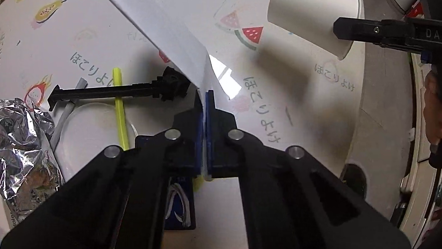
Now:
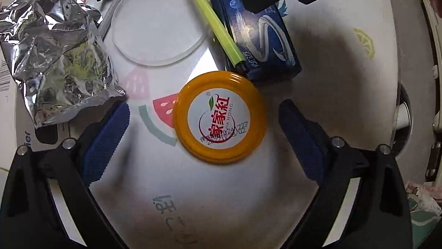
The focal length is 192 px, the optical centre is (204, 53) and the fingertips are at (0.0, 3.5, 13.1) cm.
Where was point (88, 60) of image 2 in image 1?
[42, 174]
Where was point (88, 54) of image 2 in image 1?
[43, 171]
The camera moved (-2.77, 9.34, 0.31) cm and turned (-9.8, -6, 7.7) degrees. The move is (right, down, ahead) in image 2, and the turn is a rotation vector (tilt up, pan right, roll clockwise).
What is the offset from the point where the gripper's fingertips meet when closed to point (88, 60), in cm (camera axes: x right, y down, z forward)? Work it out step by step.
In image 1: (42, 174)
Lens distortion: too large to triangulate
Estimated depth ≈ 11.7 cm
Right of the camera ≈ -8.1 cm
Down from the camera ≈ 0.5 cm
From the fingertips = (right, down, depth) - fingertips = (-8.1, 0.5, 11.7) - (0.0, 3.5, 13.1) = (-8.1, -3.0, -1.4) cm
Is that point where the fingertips would close? no
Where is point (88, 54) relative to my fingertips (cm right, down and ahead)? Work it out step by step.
In image 1: (43, 171)
Lens distortion: too large to triangulate
Estimated depth ≈ 12.0 cm
Right of the camera ≈ -8.3 cm
Down from the camera ≈ 0.1 cm
From the fingertips = (right, down, depth) - fingertips = (-8.3, 0.1, 12.0) - (0.0, 3.5, 13.1) = (-8.3, -3.4, -1.1) cm
Is that point where the fingertips would close? no
